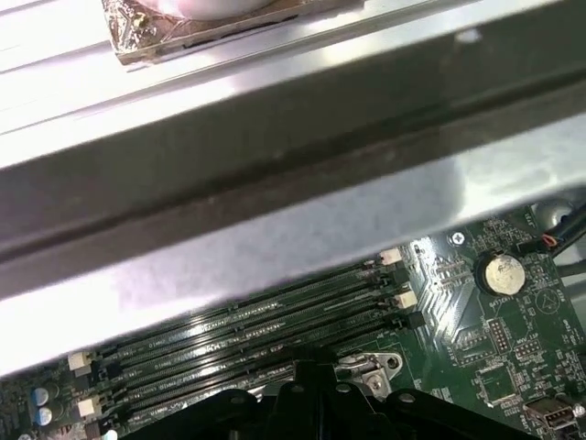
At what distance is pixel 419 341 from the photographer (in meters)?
0.180

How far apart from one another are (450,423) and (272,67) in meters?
0.209

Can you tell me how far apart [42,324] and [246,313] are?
0.151 m

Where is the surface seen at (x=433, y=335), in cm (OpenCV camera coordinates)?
(7.0, 5.6, 18.0)

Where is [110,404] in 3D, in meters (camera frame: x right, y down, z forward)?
(-0.084, 0.083, 0.164)

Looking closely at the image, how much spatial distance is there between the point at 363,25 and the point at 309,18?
0.114ft

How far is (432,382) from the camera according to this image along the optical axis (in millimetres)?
177

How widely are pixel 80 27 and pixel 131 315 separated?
0.267 metres

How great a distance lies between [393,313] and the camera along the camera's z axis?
0.577ft

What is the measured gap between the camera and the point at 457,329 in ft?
0.594

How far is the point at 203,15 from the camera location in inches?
8.52

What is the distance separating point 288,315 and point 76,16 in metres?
0.231

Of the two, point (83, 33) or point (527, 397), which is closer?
point (527, 397)

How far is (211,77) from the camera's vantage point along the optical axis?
0.226 meters

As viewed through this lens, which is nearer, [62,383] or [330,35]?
[62,383]

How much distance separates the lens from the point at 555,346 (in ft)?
0.591

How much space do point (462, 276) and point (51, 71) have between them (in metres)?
0.272

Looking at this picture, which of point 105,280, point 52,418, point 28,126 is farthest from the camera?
point 28,126

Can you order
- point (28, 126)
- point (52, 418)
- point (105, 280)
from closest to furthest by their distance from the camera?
point (105, 280), point (52, 418), point (28, 126)

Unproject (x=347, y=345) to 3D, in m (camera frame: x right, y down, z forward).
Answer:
(0.027, 0.059, 0.178)

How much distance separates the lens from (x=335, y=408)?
0.327ft

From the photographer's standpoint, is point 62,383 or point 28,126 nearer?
point 62,383

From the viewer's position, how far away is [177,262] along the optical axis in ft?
0.112
